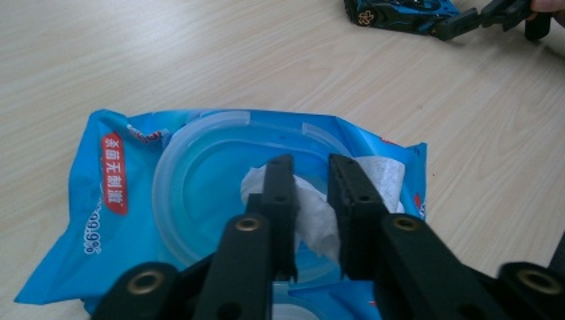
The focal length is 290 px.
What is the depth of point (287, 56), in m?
0.289
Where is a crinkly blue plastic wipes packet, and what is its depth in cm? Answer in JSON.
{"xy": [163, 163], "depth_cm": 12.7}
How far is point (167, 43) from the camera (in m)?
0.274
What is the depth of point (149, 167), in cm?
15.8
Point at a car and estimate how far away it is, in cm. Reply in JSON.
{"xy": [408, 16], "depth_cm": 32.1}
